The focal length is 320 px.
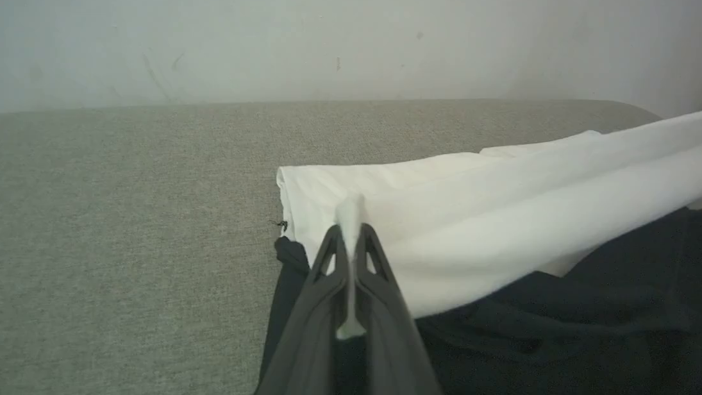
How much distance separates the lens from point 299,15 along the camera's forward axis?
42.6cm

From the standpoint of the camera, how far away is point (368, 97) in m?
0.54

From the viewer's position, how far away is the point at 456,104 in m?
0.38

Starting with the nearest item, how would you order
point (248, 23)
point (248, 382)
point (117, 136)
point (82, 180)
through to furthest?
point (248, 382)
point (82, 180)
point (117, 136)
point (248, 23)

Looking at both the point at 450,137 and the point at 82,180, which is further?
the point at 450,137

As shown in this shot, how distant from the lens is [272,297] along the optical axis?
0.600 feet

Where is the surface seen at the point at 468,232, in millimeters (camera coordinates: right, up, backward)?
(54, -16, -145)

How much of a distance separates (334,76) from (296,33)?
0.09 m

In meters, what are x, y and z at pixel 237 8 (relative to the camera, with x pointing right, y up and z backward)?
(-0.149, 0.247, -0.405)

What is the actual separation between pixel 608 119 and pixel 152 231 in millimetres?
526

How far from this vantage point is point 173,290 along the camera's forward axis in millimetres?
182

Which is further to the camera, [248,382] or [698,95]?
[698,95]

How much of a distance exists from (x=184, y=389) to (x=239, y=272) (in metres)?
0.06

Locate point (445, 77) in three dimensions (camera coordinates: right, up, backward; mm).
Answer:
(167, 212, -546)

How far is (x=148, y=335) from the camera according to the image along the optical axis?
0.16m

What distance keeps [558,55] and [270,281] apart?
2.137 feet

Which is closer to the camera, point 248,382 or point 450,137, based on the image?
point 248,382

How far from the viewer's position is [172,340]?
163 mm

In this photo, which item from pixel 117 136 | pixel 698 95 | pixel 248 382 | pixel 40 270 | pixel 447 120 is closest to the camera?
pixel 248 382

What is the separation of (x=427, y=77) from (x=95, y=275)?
52.0cm

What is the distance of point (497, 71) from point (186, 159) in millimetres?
537

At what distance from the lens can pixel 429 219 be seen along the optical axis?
145 millimetres

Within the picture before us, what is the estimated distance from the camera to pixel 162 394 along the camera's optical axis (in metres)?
0.15
